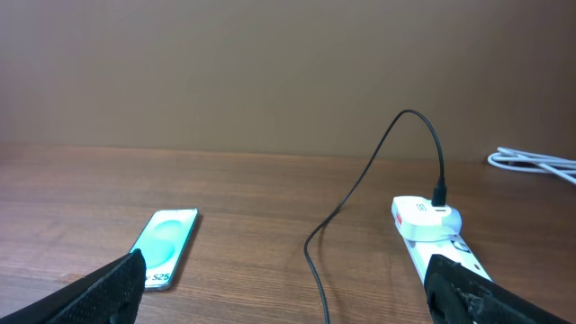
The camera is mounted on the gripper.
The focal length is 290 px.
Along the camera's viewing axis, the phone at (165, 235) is 391 mm out.
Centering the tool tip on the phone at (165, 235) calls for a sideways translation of 163 mm left.
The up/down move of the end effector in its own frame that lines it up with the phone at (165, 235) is 182 mm down.
